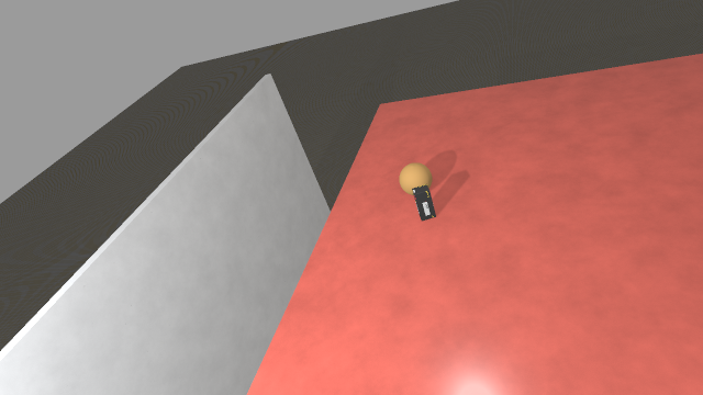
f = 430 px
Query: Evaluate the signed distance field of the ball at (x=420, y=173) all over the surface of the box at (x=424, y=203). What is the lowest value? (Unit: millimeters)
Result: 39
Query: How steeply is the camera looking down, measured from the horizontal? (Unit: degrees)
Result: 35
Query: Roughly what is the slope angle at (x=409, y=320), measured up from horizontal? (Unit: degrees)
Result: 0
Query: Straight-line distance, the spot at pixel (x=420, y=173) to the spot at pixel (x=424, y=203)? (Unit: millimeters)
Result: 75
